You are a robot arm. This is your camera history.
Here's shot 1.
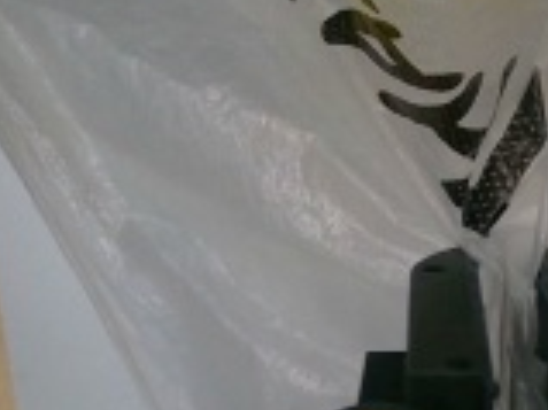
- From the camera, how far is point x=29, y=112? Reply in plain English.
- That's 213mm.
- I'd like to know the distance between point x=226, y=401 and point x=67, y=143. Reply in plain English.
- I get 80mm.
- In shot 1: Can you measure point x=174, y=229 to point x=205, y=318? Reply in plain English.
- It's about 24mm.
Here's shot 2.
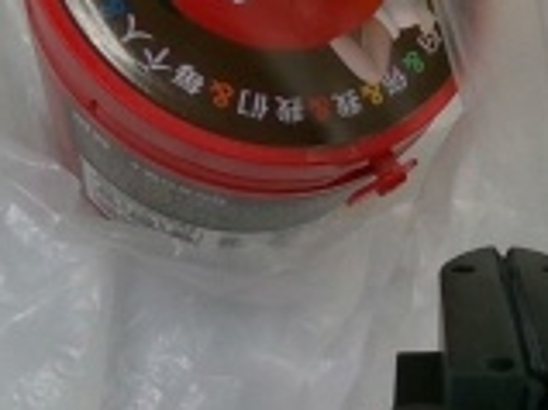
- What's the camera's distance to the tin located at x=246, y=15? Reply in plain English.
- Maybe 101mm.
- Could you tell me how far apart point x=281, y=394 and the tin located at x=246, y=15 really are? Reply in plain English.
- That's roughly 91mm.
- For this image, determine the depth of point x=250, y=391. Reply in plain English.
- 163mm or so.
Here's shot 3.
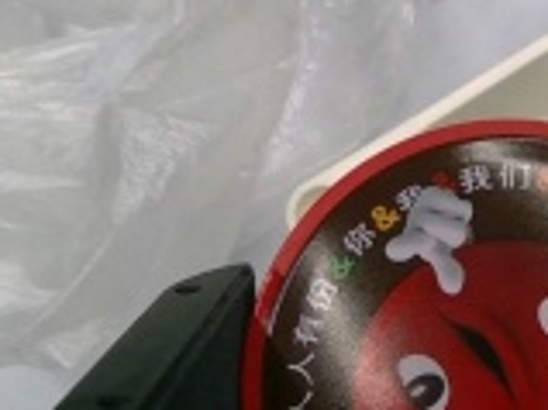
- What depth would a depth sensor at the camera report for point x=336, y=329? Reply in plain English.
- It's about 85mm away.
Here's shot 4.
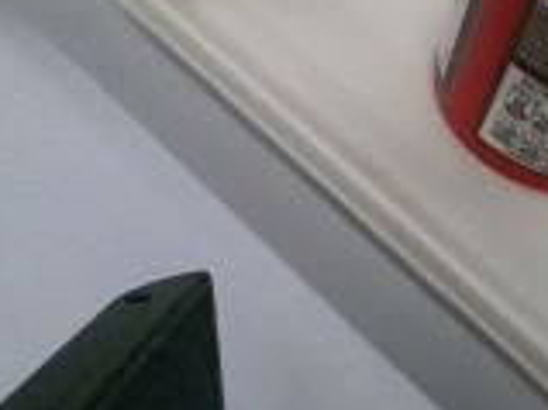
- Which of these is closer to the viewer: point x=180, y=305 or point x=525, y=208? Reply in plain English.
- It's point x=180, y=305.
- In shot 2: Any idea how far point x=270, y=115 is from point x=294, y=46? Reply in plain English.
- I'd say 10mm.
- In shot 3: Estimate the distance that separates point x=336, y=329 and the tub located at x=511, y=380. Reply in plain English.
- 21mm or so.
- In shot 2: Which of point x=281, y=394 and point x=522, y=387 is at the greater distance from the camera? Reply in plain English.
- point x=281, y=394
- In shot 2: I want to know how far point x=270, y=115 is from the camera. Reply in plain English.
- Depth: 100mm.
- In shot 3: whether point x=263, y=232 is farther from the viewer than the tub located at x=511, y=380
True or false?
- True.
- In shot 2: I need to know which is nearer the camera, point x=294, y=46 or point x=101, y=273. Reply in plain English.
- The closer one is point x=294, y=46.
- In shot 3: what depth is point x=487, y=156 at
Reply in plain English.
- Estimated at 80mm.
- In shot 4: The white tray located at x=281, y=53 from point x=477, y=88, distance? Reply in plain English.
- roughly 55mm
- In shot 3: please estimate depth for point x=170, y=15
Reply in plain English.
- It's roughly 302mm from the lens.
